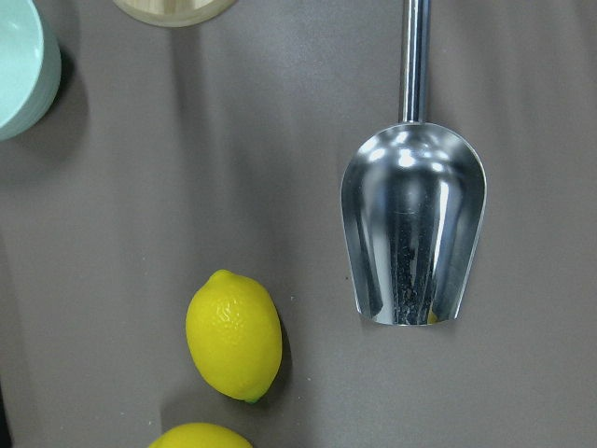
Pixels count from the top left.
what's the real distance the lemon at pixel [233, 322] to the metal scoop at pixel [413, 182]
I need it in millimetres. Reply in plain English.
Answer:
They're about 152 mm apart.
Looking at the lemon at pixel [233, 322], how wide is it? I need it in millimetres. Reply in plain English.
Answer:
Around 69 mm, I'd say.
